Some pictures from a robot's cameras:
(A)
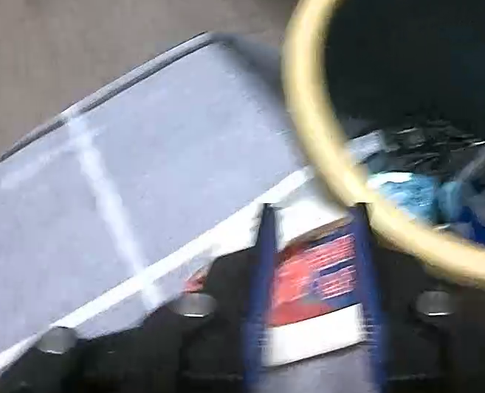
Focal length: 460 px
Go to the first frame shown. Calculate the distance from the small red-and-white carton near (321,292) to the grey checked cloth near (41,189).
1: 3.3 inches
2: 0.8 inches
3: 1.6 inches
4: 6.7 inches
4
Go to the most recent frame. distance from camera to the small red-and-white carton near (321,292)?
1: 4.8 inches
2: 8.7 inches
2
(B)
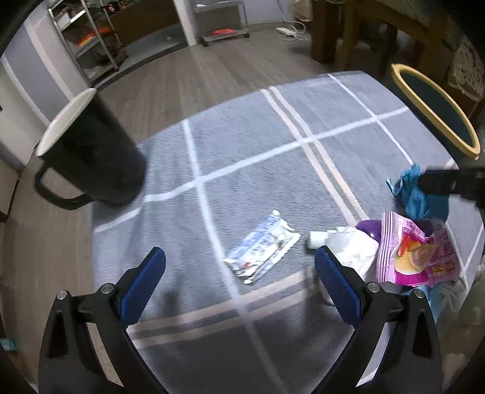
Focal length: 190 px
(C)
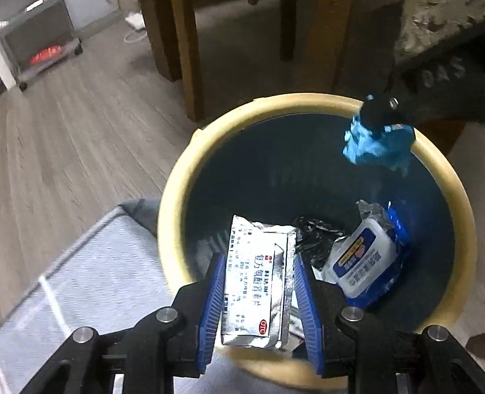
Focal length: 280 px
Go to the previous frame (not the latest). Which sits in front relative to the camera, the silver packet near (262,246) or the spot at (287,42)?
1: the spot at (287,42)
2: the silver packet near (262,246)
2
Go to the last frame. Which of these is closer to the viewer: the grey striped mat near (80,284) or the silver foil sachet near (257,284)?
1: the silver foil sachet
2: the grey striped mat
1
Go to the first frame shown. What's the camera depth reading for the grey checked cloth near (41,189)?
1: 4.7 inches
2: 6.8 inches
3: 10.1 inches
3
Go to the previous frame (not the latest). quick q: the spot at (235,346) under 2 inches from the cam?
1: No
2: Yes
1
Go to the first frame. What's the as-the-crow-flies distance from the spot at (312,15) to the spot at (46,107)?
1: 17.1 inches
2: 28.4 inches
1
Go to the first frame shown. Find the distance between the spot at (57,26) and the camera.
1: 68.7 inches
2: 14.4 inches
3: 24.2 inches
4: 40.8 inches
3
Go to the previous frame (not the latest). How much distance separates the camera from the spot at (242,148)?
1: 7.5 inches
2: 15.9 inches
1
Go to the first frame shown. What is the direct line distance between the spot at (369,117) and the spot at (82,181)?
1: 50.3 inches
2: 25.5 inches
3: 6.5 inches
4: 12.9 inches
4
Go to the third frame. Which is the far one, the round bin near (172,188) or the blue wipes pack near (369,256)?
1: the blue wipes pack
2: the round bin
1
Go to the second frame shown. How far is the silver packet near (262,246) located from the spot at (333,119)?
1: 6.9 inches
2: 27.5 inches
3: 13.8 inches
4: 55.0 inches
1
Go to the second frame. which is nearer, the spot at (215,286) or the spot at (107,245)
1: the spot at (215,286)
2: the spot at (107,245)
1
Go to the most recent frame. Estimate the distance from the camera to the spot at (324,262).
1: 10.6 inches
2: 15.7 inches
2
